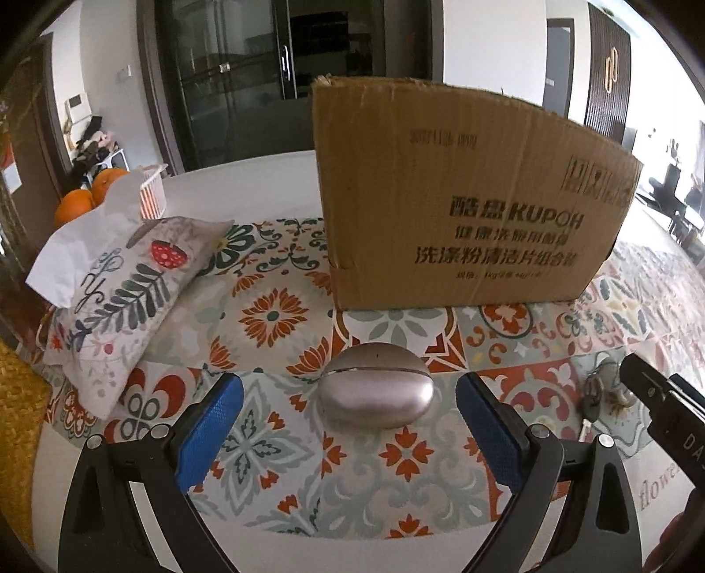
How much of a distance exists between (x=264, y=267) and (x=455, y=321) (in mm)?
173

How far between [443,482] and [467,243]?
139 millimetres

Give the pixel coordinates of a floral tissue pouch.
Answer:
(128, 282)

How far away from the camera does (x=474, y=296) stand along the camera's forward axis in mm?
188

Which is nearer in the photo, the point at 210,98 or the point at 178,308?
the point at 178,308

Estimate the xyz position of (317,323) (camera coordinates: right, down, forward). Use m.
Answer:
(-0.023, 0.017, 0.195)

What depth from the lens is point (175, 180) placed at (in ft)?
1.609

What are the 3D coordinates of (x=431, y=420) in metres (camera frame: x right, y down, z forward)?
(0.048, 0.070, 0.142)

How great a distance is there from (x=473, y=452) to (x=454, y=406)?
0.106 feet

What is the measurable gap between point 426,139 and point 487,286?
0.117 meters

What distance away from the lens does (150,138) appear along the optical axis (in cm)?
105.8

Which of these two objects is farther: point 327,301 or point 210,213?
point 210,213

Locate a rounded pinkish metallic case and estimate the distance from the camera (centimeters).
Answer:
(378, 387), 13.5 centimeters

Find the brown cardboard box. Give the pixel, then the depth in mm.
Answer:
(466, 198), 128 mm

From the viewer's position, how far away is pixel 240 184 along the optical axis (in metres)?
0.400

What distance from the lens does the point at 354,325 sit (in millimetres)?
193

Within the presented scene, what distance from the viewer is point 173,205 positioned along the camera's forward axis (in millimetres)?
383

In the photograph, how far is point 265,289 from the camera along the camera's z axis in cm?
22.4

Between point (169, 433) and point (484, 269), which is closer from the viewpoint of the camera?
point (169, 433)

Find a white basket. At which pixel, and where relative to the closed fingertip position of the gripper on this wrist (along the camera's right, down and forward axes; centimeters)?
[152,194], offset (-30.1, -19.6, 17.9)

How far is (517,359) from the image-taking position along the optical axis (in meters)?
0.164
